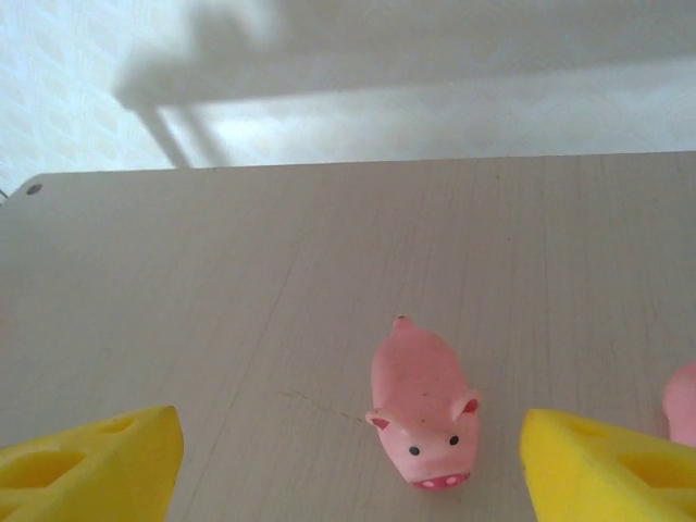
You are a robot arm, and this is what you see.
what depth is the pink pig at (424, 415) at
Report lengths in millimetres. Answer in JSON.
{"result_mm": 118}
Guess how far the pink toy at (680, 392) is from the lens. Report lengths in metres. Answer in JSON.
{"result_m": 0.114}
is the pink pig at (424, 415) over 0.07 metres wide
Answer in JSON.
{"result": false}
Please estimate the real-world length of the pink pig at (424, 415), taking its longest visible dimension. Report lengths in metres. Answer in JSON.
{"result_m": 0.047}
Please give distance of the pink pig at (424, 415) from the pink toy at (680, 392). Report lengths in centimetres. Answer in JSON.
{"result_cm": 6.9}
